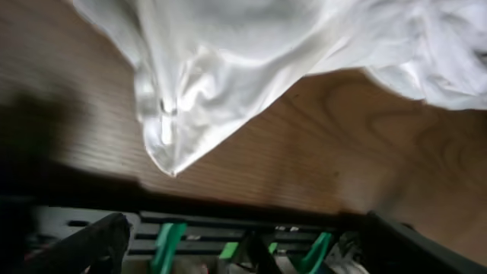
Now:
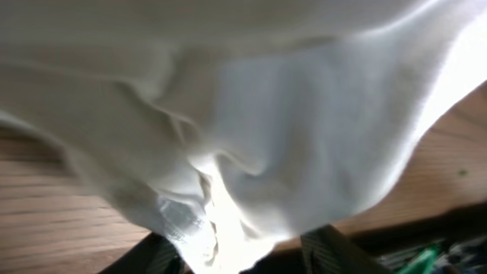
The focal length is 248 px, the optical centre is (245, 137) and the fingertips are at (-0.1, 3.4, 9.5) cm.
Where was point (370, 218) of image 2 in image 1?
[282, 194]
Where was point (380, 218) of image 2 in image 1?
[290, 197]
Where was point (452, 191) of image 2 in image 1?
[335, 190]
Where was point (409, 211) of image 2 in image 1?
[309, 199]
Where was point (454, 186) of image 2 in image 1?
[335, 185]
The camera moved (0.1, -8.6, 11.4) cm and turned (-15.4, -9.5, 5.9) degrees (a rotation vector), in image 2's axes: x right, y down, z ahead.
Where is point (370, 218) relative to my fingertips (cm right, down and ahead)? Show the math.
Match in image 1: (282, 194)
Lens distortion: small
With the camera's turn undone = (282, 194) rotated by (15.4, 9.5, -5.9) degrees = (327, 121)
Shift in y = 121 - 218 = -97 px
Pixels from centre = 121 - 137 = -16 px
Depth = (focal length * move down - pixels from centre * move ahead) / shift = (248 * (-8.6) - (-16) * 11.4) / (-97) = (-2132.8 - (-182.4)) / (-97) = -1950.4 / (-97) = 20.1 cm
Right of the camera ~ 10.3 cm
Down from the camera ~ 6.6 cm
Offset = (right, down, depth) - fingertips = (10.3, 6.6, 20.1) - (-0.1, 3.4, 9.5) = (10.4, 3.2, 10.6) cm
If I closed now, would that point be between the fingertips? no
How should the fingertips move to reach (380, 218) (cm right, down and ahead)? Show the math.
Match in image 1: (290, 197)
Lens distortion: small
With the camera's turn undone = (290, 197) rotated by (15.4, 9.5, -5.9) degrees = (335, 123)
Shift in y = 123 - 218 = -95 px
Pixels from centre = 123 - 137 = -14 px
Depth = (focal length * move down - pixels from centre * move ahead) / shift = (248 * (-8.6) - (-14) * 11.4) / (-95) = (-2132.8 - (-159.6)) / (-95) = -1973.2 / (-95) = 20.8 cm
Right of the camera = (x - centre x) * depth / focal length = (380 - 245) * 20.8 / 248 = 11.3 cm
Down from the camera = (y - centre y) * depth / focal length = (218 - 137) * 20.8 / 248 = 6.8 cm
Offset = (right, down, depth) - fingertips = (11.3, 6.8, 20.8) - (-0.1, 3.4, 9.5) = (11.4, 3.4, 11.3) cm
If I closed now, would that point be between the fingertips? no
